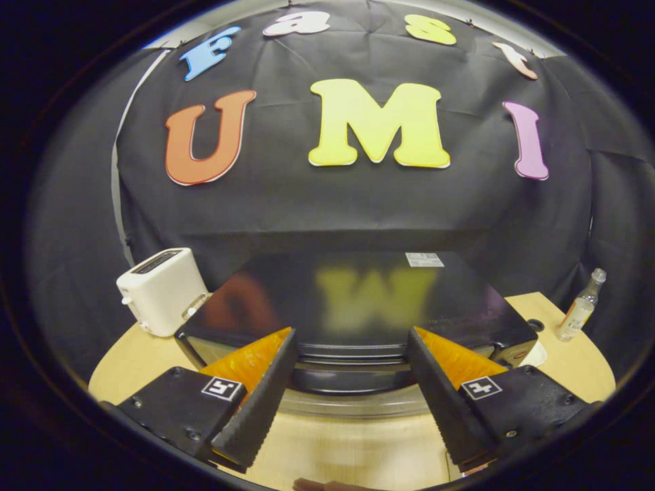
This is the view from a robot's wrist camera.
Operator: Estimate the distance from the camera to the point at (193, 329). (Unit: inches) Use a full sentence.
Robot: Looking through the camera, the point at (193, 329) is about 6.3 inches away.
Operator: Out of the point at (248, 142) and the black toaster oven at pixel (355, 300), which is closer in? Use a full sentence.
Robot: Between the black toaster oven at pixel (355, 300) and the point at (248, 142), the nearer to the camera turns out to be the black toaster oven at pixel (355, 300).
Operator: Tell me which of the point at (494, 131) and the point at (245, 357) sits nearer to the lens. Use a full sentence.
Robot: Of the point at (245, 357) and the point at (494, 131), the one nearer the lens is the point at (245, 357).
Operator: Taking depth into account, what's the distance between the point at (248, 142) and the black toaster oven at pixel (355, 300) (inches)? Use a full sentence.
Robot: The distance of the point at (248, 142) from the black toaster oven at pixel (355, 300) is about 19.6 inches.
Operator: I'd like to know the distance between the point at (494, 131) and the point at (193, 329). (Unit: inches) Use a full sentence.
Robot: The vector from the point at (494, 131) to the point at (193, 329) has a length of 29.7 inches.
